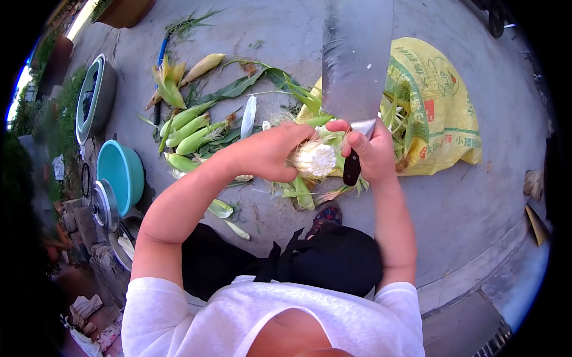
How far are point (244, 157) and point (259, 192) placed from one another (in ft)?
1.377

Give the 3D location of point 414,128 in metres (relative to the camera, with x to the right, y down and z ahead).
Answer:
(0.349, -0.130, 0.366)

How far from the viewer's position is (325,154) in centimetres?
22.2

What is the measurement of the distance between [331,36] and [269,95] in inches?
17.60

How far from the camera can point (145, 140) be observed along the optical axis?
69.4 centimetres

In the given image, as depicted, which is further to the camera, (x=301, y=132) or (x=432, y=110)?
(x=432, y=110)

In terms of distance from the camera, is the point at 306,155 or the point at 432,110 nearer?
the point at 306,155

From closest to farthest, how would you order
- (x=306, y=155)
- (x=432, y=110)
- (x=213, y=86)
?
1. (x=306, y=155)
2. (x=432, y=110)
3. (x=213, y=86)

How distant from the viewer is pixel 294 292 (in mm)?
232

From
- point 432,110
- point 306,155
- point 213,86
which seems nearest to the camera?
point 306,155

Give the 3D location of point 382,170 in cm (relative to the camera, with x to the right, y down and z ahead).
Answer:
(14.3, -1.2, 22.6)

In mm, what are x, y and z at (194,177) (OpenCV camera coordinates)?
(-119, -2, 236)

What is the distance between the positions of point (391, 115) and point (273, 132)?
354mm

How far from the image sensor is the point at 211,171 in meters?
0.233

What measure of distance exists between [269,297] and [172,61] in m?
0.949

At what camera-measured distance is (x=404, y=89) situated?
0.355 metres

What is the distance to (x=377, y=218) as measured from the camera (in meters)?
0.288

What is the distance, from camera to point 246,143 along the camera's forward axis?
242mm

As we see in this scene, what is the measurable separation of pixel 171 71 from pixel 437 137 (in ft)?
3.123

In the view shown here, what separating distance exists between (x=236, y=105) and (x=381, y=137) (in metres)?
0.533

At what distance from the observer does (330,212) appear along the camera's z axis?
23.30 inches

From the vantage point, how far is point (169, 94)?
1.814ft
